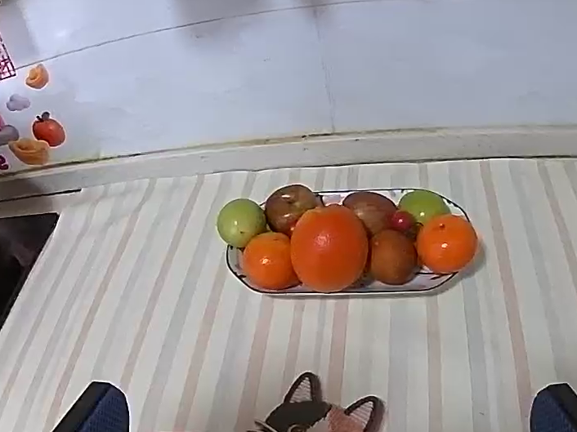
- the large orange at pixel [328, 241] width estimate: 8 centimetres
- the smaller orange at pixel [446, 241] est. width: 6 centimetres
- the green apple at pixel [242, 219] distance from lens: 55 centimetres
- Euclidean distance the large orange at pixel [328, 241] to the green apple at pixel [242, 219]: 12 centimetres
